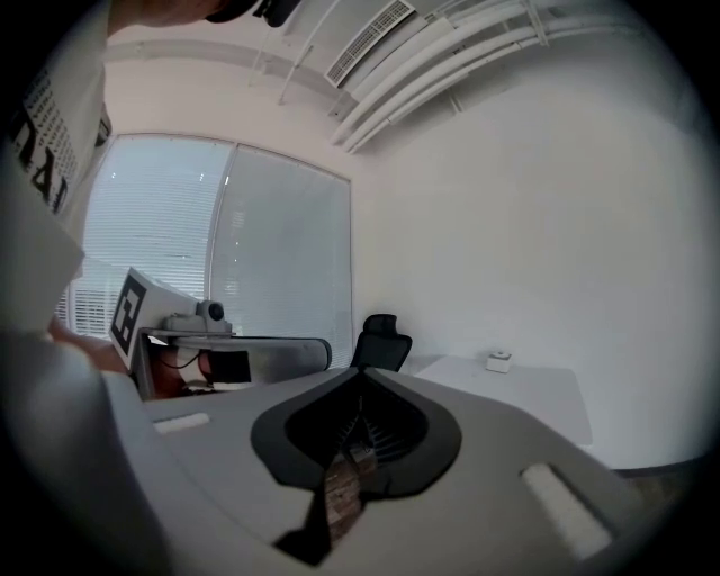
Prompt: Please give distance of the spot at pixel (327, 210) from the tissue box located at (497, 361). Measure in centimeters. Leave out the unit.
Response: 177.8

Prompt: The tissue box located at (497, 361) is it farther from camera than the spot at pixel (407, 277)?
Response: No

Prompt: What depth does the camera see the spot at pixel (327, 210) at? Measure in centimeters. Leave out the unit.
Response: 154.1

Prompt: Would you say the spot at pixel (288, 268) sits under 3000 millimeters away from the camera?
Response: Yes

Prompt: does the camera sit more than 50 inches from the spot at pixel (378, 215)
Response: Yes

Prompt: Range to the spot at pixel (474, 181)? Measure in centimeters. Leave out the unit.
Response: 100.5

